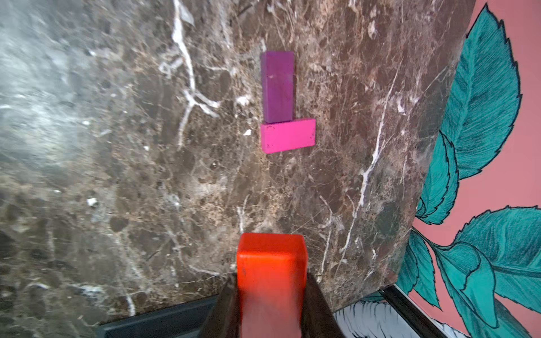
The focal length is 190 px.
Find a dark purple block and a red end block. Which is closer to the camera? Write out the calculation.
Dark purple block: at (277, 61), depth ~ 17.7 cm
Red end block: at (271, 256), depth ~ 7.7 cm
Compare the depths: 7.7 < 17.7
Closer to the camera: red end block
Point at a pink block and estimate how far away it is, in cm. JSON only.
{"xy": [290, 135], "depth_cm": 20.6}
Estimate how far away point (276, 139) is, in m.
0.202
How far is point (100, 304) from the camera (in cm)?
21.1
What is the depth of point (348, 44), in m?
0.211
